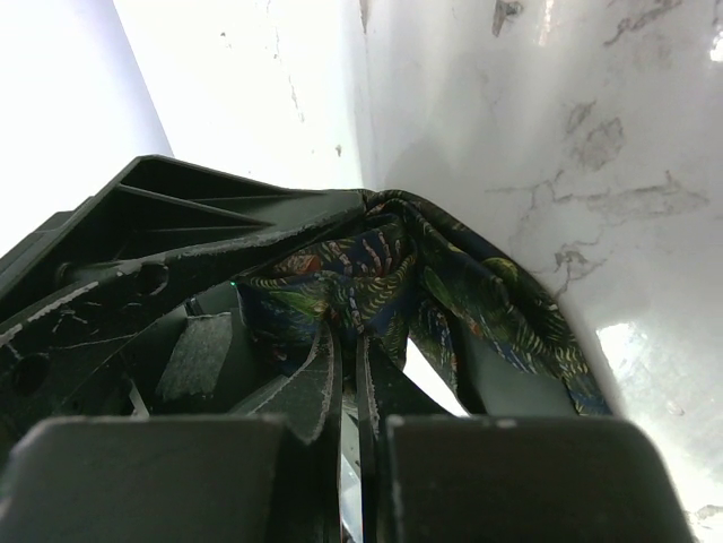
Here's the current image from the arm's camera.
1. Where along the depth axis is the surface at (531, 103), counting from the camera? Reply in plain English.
The surface at (531, 103) appears at a camera distance of 9.6 centimetres.
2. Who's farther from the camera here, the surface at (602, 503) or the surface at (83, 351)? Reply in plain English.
Ranking the surface at (602, 503) and the surface at (83, 351) by depth, the farther comes out as the surface at (83, 351).
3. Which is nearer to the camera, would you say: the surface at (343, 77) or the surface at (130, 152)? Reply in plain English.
Of the surface at (130, 152) and the surface at (343, 77), the one nearer the lens is the surface at (343, 77).
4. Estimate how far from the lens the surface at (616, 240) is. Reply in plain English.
The camera sees the surface at (616, 240) at a depth of 9.2 centimetres.
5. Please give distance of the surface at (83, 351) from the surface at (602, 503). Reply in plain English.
The vector from the surface at (83, 351) to the surface at (602, 503) has a length of 10.4 centimetres.
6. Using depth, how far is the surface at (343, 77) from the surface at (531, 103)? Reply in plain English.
Straight-line distance, the surface at (343, 77) to the surface at (531, 103): 8.2 centimetres.
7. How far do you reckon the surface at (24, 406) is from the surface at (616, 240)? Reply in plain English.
The estimated distance from the surface at (616, 240) to the surface at (24, 406) is 12.5 centimetres.
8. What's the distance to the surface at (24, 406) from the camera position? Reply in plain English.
The depth at the surface at (24, 406) is 8.6 centimetres.
